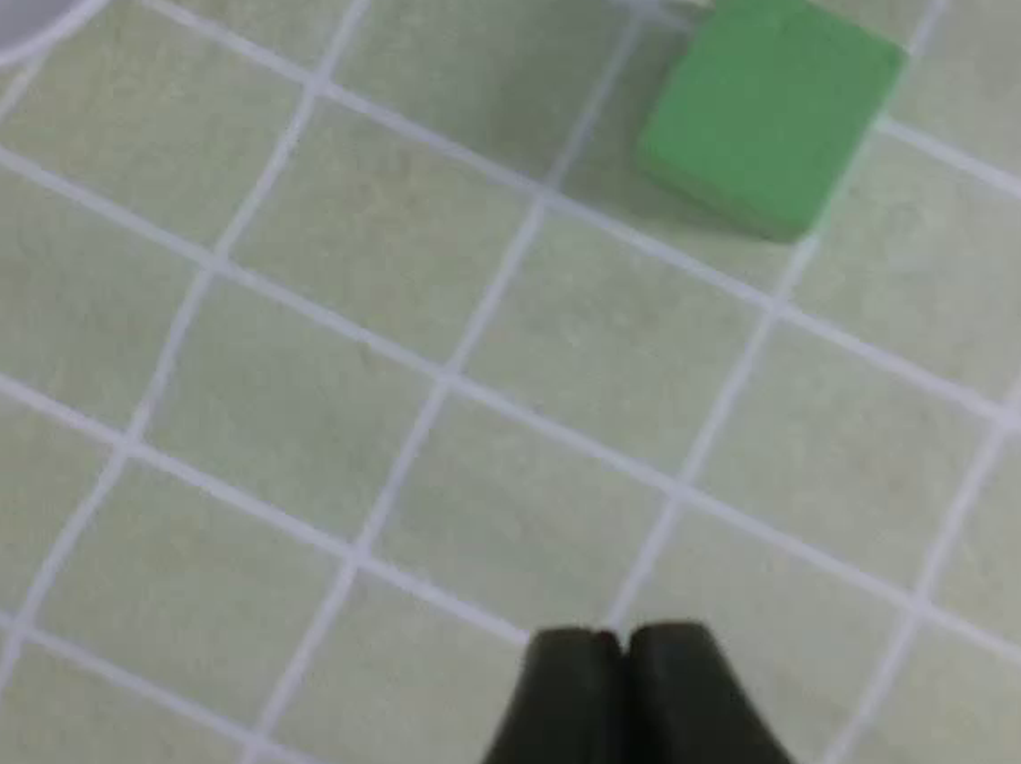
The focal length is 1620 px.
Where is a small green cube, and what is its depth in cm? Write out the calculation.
Location: (781, 81)
Edge pixels: (681, 61), (853, 153)
Size in the image = √((853 - 681)² + (153 - 61)²) = 195 px
Physical size ≈ 3.3 cm
Depth = focal length · physical size / size in the image = 1620 · 3.3 / 195 = 27.4 cm
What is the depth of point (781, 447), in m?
0.30
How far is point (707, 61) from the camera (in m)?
0.27
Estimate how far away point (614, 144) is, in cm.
30.7
